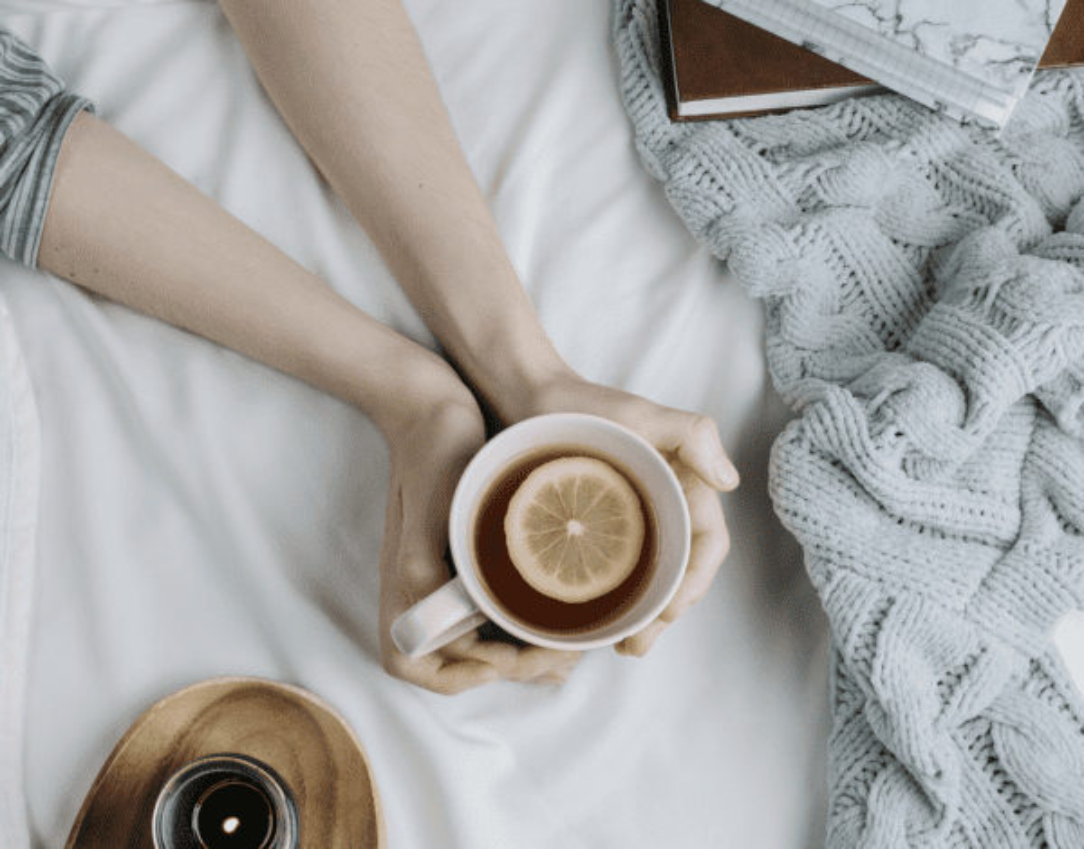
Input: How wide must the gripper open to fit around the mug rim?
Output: Approximately 3.4 inches.
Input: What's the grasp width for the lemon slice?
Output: Probably around 2.2 inches.
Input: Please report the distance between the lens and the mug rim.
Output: 16.3 inches or so.
